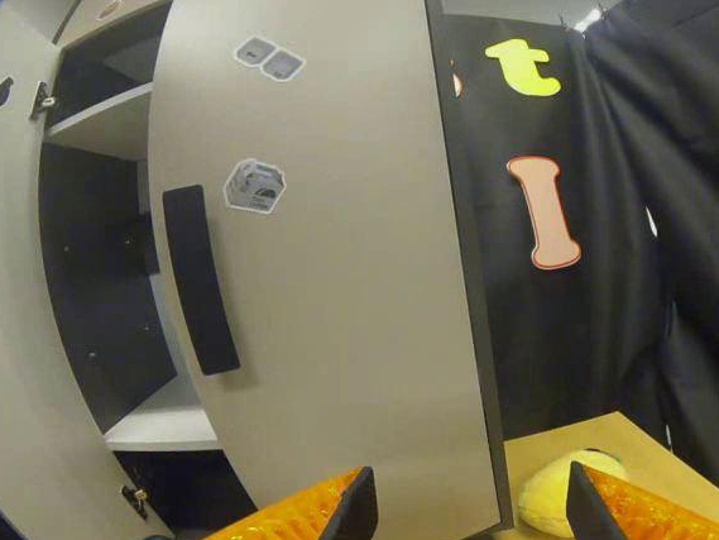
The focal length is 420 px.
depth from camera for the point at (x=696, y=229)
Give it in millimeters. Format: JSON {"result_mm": 681}
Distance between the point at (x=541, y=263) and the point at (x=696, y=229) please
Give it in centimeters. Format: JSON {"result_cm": 40.2}
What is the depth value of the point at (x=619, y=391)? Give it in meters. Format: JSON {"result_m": 0.838}
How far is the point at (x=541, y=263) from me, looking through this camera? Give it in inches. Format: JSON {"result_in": 32.6}
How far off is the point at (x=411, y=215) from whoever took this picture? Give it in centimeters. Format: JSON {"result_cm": 31.9}
